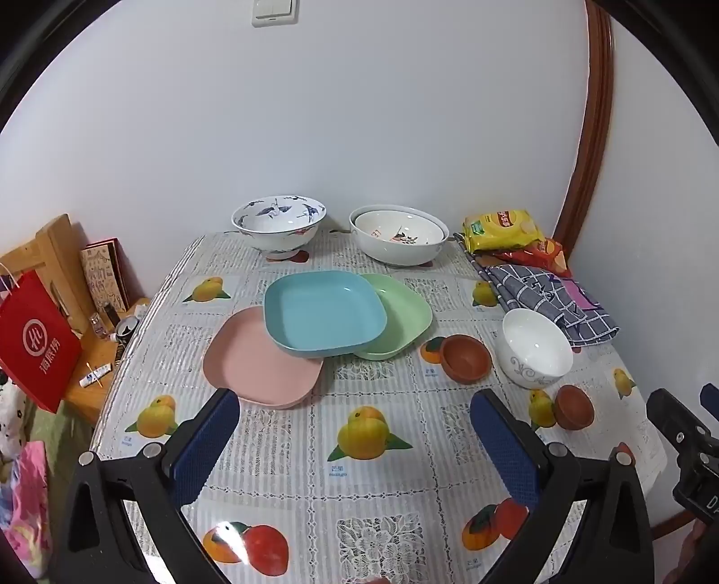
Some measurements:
What depth would a depth sensor at the camera report for pixel (x=449, y=325)?
Answer:
0.408 metres
i need the depth for pixel (x=311, y=143)
Answer:
0.493 metres
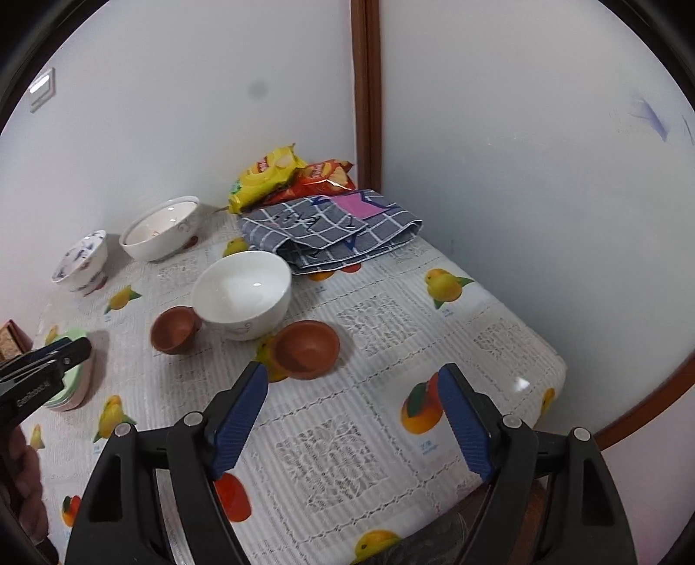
What depth would a depth sensor at the camera report for pixel (x=465, y=397)?
Answer:
0.084 metres
i need the depth for pixel (x=399, y=311)
Answer:
0.336 metres
